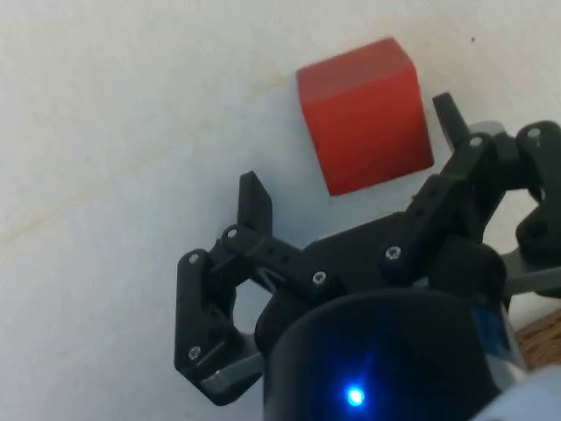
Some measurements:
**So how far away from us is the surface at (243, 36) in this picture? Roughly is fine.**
26 cm

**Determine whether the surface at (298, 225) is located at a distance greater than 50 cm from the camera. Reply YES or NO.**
NO

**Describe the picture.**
A black robotic gripper with a glowing blue light reaches toward a red block on a whitish surface, with a bit of something brown at the right edge.

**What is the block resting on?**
The block is on a pale, whitish surface.

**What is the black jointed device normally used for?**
It is used for gripping and picking up objects.

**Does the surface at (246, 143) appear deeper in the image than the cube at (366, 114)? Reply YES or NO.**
YES

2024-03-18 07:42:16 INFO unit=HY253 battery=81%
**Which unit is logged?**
HY253

